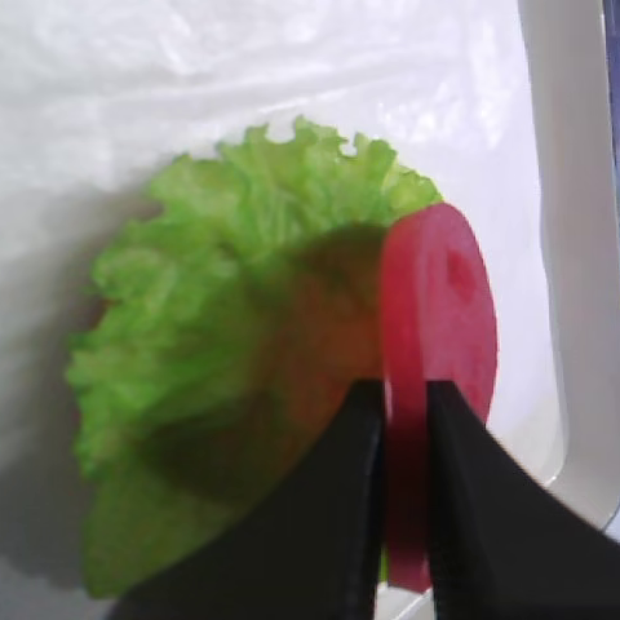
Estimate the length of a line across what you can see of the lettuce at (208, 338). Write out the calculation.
True size ≈ 9.1 cm
Edge pixels: (84, 473), (387, 144)
Apparent size = √((387 - 84)² + (473 - 144)²) = 447 px
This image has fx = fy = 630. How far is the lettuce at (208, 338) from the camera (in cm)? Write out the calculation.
Distance from the camera = focal length × true size / apparent size = 630 × 9.1 / 447 = 12.8 cm
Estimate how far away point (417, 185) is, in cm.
16.0
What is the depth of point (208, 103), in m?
0.141
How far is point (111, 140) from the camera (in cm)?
12.8
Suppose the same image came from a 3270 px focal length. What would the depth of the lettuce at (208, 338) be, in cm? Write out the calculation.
Distance from the camera = focal length × true size / apparent size = 3270 × 9.1 / 447 = 66.6 cm
